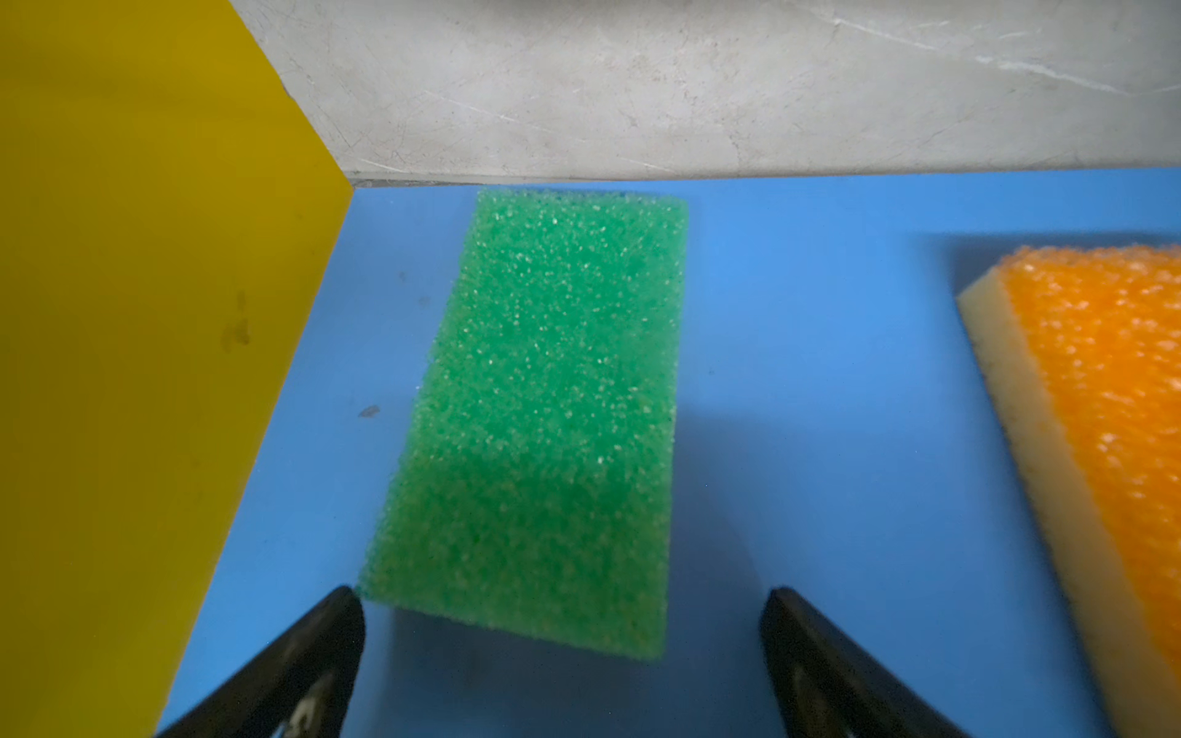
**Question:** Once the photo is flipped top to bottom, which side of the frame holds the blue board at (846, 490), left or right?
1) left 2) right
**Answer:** 2

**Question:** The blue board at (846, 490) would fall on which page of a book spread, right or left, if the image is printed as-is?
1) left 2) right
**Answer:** 2

